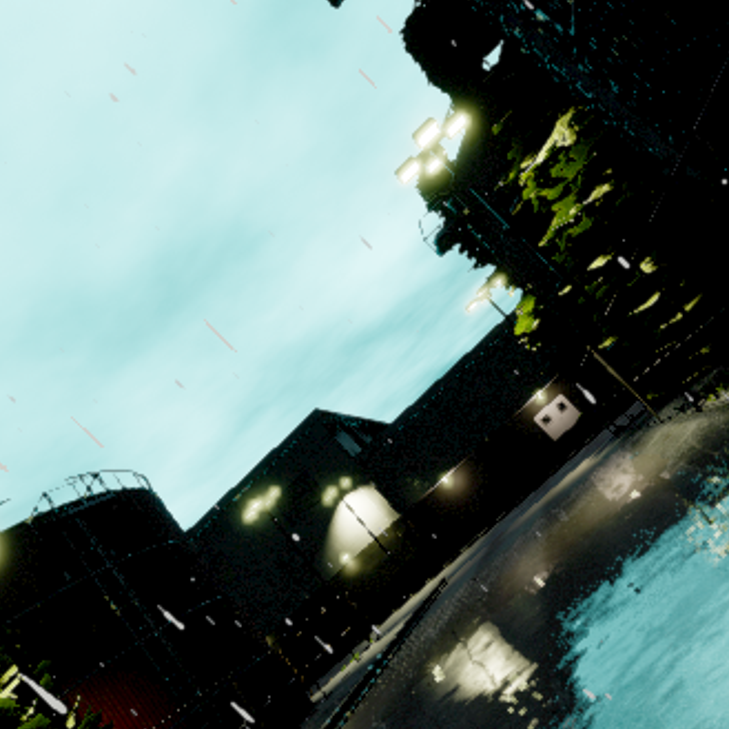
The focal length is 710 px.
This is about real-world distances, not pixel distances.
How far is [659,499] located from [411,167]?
468 inches

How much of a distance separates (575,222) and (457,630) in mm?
11762

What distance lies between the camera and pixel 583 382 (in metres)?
57.1

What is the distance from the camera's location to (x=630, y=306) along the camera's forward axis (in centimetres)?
2016

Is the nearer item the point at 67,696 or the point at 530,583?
the point at 530,583

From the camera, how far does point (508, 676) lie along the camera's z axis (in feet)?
29.4

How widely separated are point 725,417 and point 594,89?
6.31 metres

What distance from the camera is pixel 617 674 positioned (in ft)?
20.0

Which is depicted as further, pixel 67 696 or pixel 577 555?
pixel 67 696

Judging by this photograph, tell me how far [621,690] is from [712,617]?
0.93 m

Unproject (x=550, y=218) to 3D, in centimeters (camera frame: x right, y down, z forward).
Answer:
(673, -528, 2617)

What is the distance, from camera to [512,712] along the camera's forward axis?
745 cm

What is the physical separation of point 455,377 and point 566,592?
146ft

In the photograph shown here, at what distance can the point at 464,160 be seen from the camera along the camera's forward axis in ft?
92.1

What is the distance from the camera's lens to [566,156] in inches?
755

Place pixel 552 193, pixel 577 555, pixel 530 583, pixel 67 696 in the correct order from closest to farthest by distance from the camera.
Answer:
pixel 577 555 < pixel 530 583 < pixel 552 193 < pixel 67 696

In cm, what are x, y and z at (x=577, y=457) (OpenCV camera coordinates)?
(1483, 657, 4994)

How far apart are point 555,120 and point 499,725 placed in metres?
16.7

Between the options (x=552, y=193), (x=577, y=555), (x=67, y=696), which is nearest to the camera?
(x=577, y=555)

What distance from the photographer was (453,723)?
9030mm

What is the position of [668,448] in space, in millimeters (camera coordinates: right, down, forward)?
(6862, 1928, 16250)

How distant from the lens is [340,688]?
2860 centimetres
